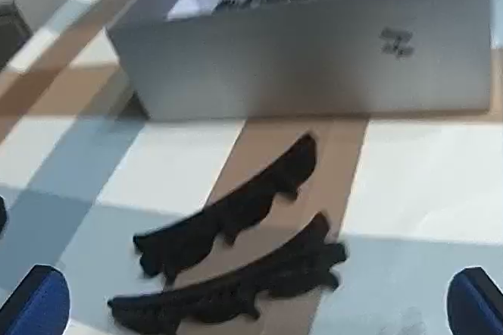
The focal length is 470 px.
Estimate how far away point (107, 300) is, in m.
0.180
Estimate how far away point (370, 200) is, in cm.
18.2
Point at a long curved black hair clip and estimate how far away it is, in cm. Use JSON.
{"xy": [178, 245], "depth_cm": 18.5}
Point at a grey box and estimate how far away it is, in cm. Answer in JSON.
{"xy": [401, 47], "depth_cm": 18.7}
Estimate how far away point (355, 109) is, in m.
0.217
